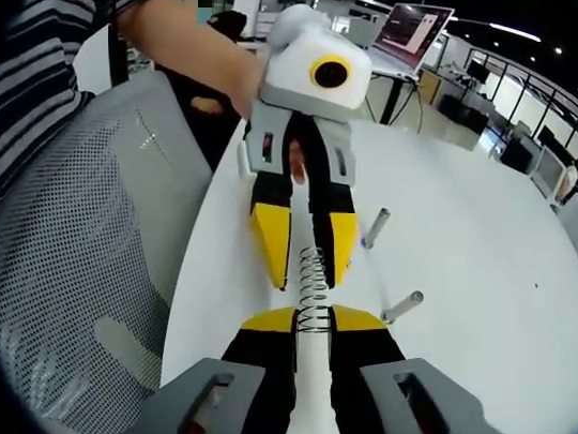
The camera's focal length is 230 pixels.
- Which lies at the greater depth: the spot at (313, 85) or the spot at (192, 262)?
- the spot at (192, 262)
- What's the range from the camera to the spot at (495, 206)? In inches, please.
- about 14.4 in
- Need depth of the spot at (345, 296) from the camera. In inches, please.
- about 8.4 in
